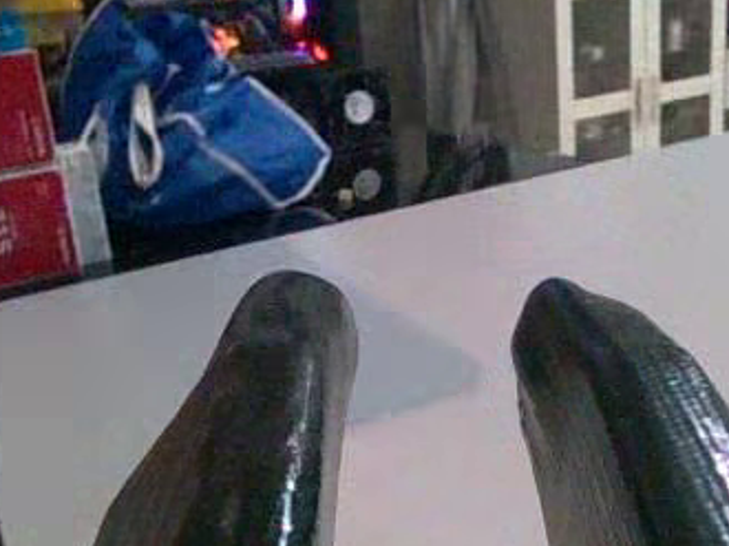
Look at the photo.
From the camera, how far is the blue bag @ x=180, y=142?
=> 89.5cm
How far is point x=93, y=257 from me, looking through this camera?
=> 84.3cm
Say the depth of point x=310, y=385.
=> 7.5cm
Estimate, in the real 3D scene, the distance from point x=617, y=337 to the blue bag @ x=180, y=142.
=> 85.3cm
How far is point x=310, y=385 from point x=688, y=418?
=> 3.0cm
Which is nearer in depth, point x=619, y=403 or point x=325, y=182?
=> Point x=619, y=403
